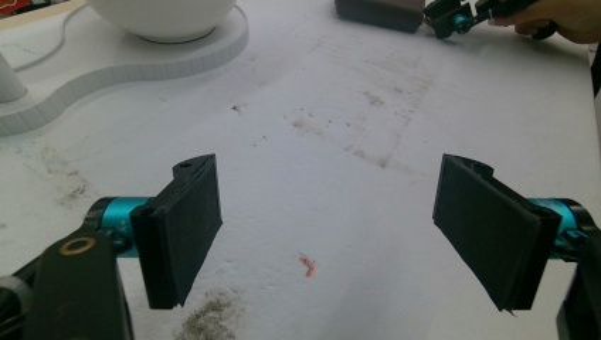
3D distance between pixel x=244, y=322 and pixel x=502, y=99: 29.0 centimetres
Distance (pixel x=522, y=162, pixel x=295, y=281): 19.5 centimetres
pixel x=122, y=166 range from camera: 19.3 centimetres
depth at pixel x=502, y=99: 28.4 centimetres
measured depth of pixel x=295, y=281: 15.4 centimetres
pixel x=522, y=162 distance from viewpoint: 22.9 centimetres
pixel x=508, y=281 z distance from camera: 7.4 centimetres
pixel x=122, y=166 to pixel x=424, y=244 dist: 18.9 centimetres
